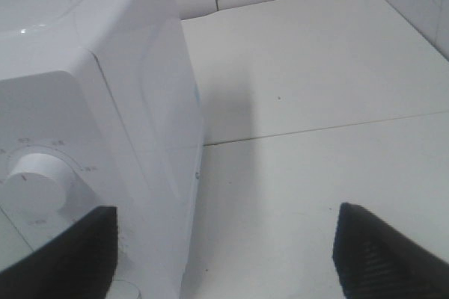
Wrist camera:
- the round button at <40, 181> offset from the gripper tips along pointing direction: 99 millimeters
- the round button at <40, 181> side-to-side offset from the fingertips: left by 108 millimeters
